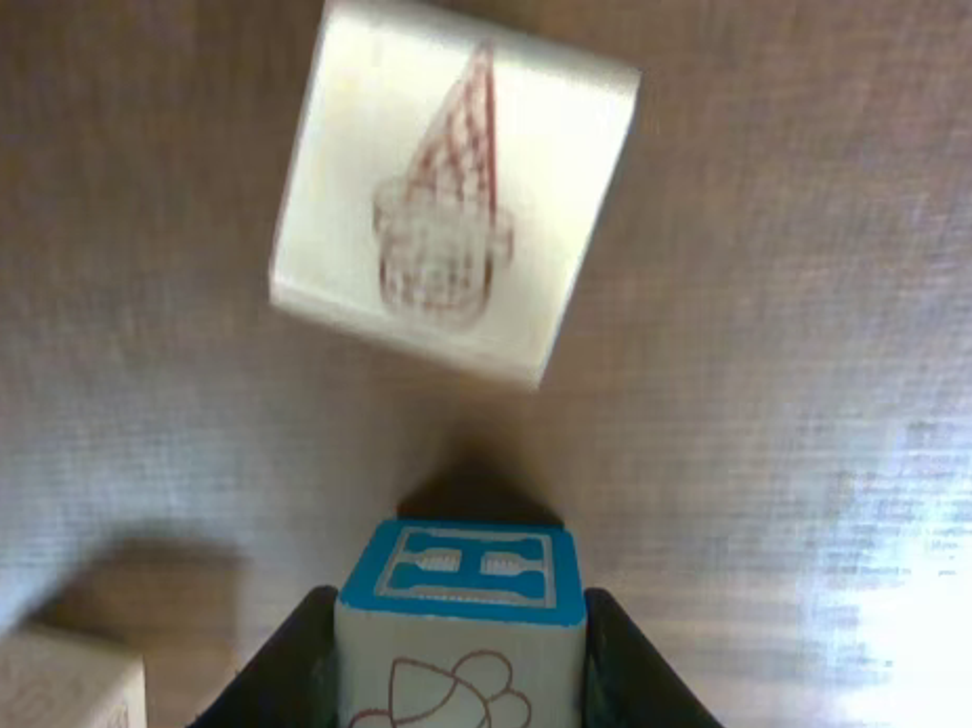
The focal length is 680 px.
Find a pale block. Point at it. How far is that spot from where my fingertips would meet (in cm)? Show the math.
Where the fingertips would meet: at (452, 625), depth: about 9.5 cm
Pale block: at (462, 605), depth: about 8.2 cm
Forward = object depth - fingertip depth = 8.2 - 9.5 = -1.3 cm
Right of the fingertips: about 0.1 cm
Down from the fingertips: about -0.7 cm
Straight-line distance = sqrt(forward^2 + right^2 + down^2) = sqrt((-1.3)^2 + 0.1^2 + (-0.7)^2) = 1.5 cm
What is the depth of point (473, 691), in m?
0.080
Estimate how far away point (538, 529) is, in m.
0.105
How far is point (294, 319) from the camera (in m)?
0.105
